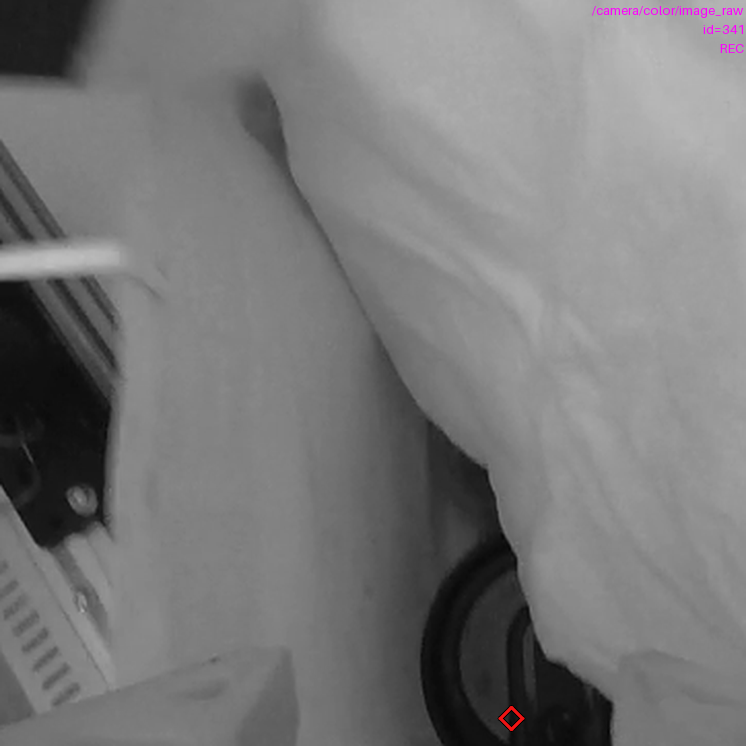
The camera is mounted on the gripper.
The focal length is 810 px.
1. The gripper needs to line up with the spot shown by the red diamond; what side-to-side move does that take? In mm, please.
right by 17 mm
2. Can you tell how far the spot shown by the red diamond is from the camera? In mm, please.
237 mm
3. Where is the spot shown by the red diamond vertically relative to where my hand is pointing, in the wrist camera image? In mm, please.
down by 118 mm
